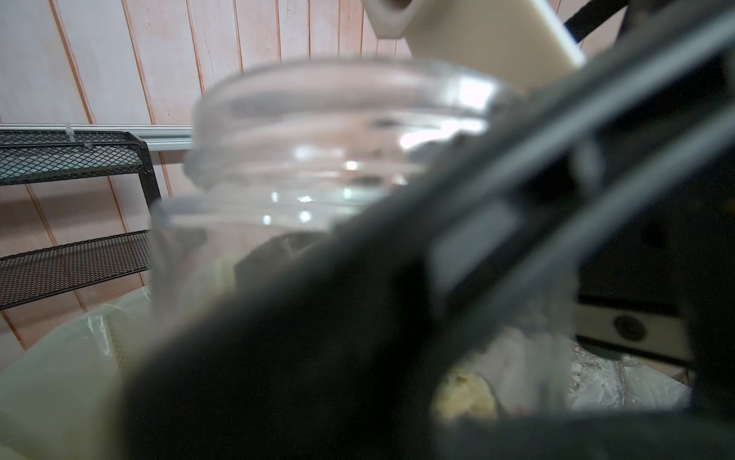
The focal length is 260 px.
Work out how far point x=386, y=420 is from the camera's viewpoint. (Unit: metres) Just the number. 0.061
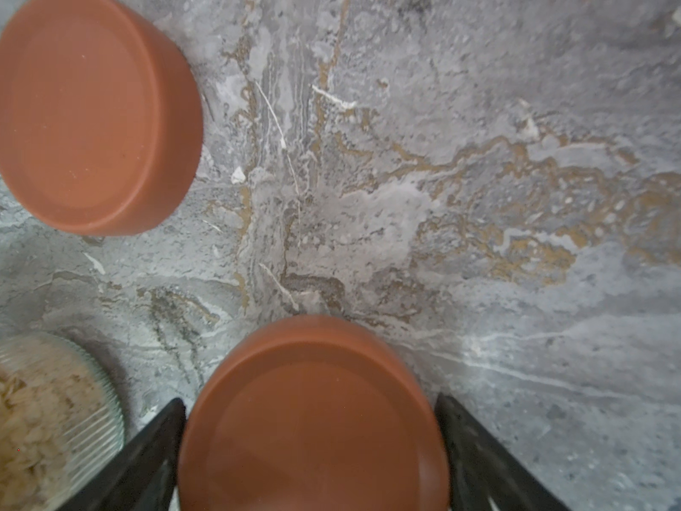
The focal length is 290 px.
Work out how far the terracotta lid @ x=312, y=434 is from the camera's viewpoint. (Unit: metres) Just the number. 0.080
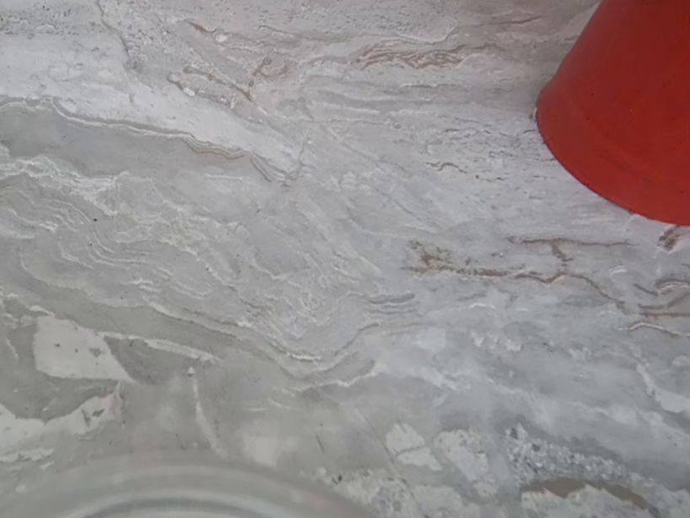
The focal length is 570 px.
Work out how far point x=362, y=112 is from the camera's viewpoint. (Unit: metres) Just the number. 0.274
